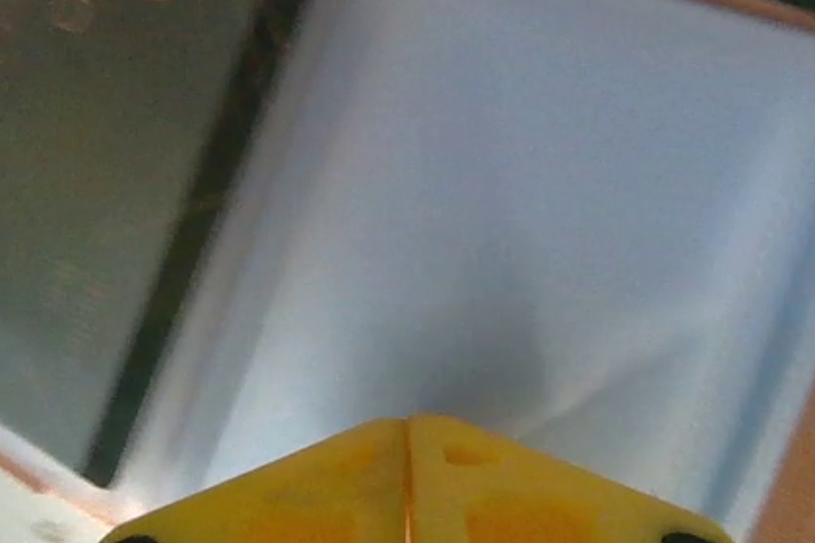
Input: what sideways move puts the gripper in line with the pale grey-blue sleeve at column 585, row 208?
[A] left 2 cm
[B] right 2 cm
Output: B
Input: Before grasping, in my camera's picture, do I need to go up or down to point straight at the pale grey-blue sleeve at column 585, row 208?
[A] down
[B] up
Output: B
